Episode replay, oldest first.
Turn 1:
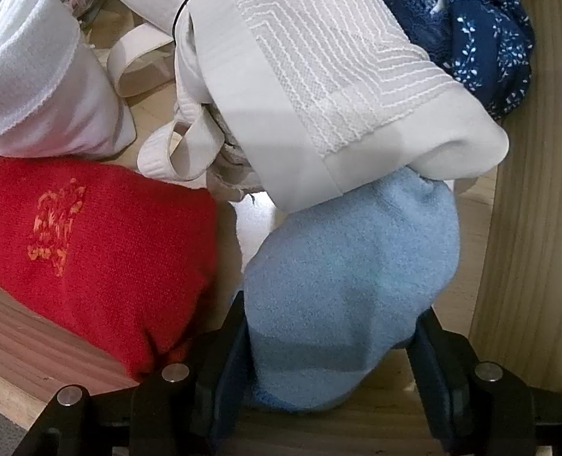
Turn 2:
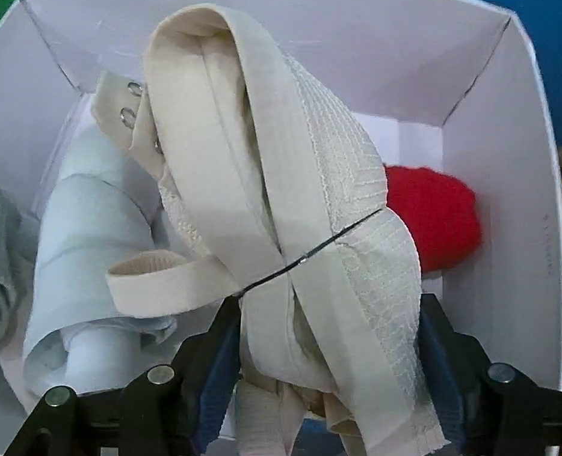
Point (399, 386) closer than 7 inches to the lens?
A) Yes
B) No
A)
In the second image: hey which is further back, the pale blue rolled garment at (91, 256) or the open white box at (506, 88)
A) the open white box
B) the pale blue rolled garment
A)
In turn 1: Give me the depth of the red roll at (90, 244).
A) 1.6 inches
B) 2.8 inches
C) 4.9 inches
C)
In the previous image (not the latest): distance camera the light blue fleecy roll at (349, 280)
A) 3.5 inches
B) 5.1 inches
A)
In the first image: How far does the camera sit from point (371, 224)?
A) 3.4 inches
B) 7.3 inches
A)
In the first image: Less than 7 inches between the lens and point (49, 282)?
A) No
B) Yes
B)
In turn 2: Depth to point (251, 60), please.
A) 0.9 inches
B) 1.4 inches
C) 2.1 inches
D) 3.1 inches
D)
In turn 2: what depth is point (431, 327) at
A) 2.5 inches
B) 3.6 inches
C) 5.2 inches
B)
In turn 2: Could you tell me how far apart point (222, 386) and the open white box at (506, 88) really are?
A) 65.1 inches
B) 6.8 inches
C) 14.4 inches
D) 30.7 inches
B)
